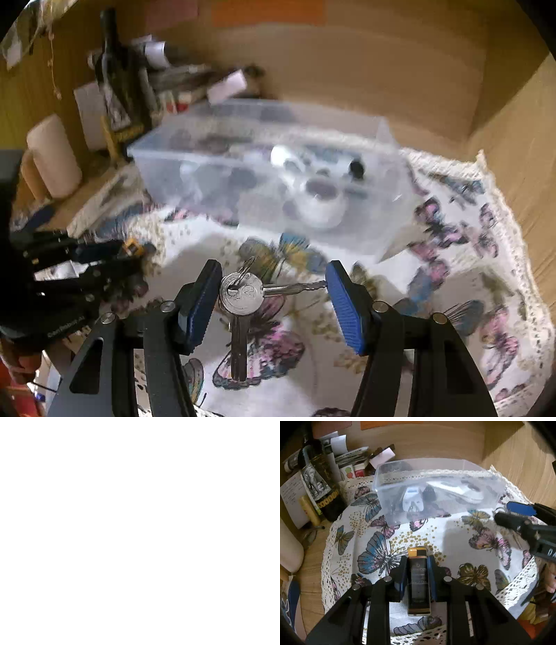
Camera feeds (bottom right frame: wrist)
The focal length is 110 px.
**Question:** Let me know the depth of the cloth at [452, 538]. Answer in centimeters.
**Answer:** 15.3 centimeters

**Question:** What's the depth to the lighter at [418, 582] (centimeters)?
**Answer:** 9.8 centimeters

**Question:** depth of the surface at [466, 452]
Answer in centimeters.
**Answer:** 33.1 centimeters

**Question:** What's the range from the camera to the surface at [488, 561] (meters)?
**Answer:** 0.126 meters

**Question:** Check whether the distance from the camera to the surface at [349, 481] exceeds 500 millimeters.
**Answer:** No

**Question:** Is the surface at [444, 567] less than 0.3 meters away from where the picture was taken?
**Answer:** Yes

